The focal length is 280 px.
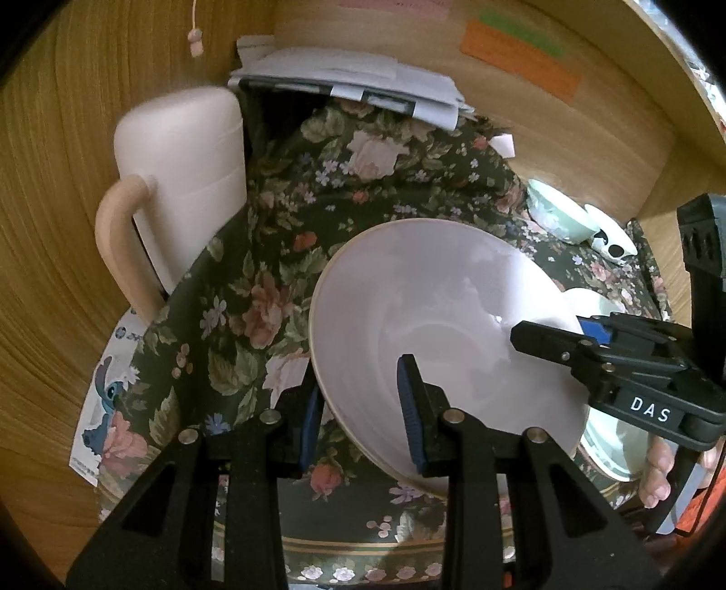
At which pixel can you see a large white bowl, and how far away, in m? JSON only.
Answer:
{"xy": [436, 327], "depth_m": 0.164}

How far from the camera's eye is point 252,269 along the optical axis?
0.18 meters

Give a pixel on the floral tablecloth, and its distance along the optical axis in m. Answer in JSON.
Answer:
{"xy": [272, 254], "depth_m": 0.221}

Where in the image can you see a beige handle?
[118, 236]

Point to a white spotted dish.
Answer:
(610, 243)

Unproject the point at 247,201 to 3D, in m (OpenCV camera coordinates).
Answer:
(-0.078, -0.061, 0.169)

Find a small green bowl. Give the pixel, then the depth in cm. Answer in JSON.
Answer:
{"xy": [558, 213], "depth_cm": 31.0}

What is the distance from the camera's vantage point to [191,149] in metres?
0.10

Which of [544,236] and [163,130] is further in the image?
[544,236]

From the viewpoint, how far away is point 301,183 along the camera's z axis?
0.26m

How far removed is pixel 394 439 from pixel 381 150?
0.818 ft

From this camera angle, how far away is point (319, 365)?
101mm

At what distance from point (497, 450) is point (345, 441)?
96 mm

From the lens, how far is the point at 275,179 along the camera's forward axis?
252mm

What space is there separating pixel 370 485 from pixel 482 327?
11.7cm

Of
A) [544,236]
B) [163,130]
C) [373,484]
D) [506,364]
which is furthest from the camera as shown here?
[544,236]

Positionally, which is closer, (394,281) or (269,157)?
(394,281)

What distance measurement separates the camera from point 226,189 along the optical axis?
0.452 feet

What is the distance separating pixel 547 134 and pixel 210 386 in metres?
0.55

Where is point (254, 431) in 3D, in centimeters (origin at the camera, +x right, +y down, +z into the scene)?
(-3.3, 4.2, 7.2)

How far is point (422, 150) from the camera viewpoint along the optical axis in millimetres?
257

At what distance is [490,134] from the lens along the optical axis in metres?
0.29
